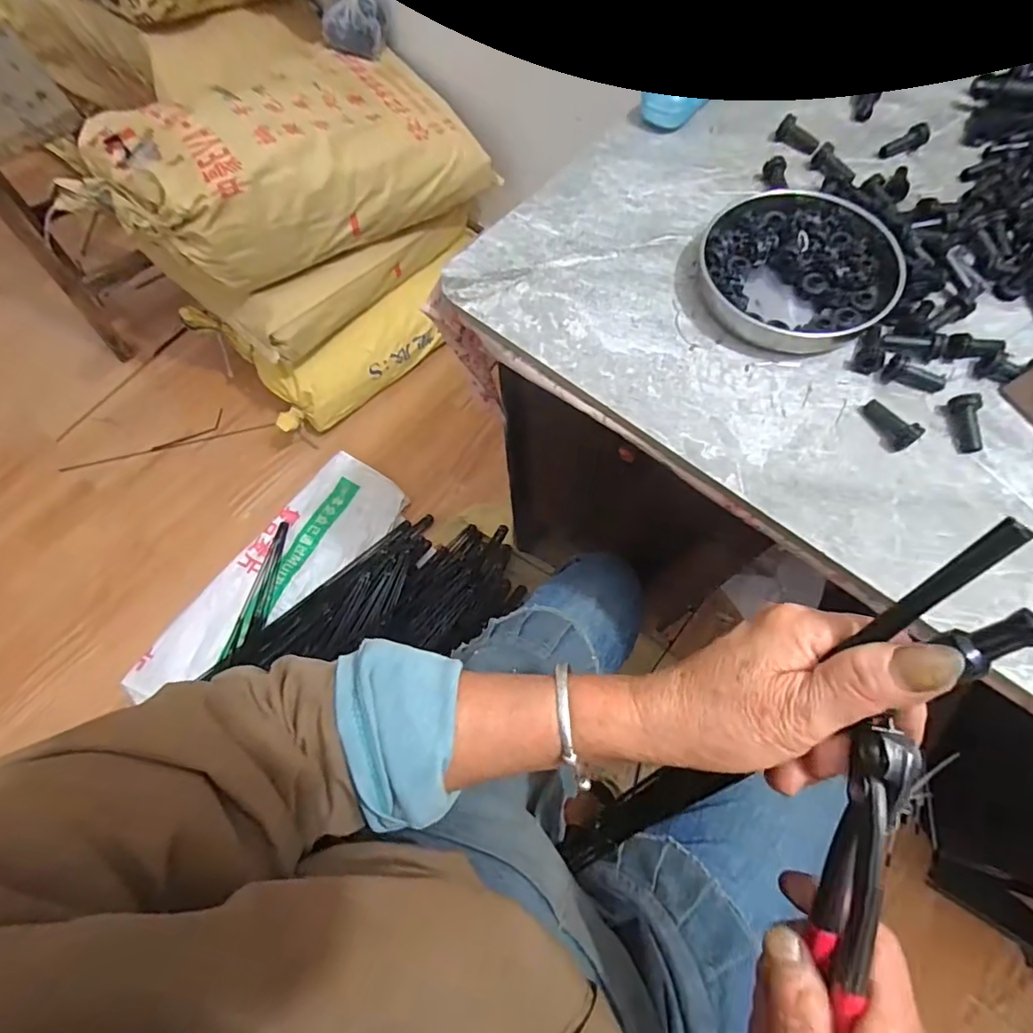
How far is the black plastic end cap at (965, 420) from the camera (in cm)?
35.3
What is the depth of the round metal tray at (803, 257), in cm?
40.2
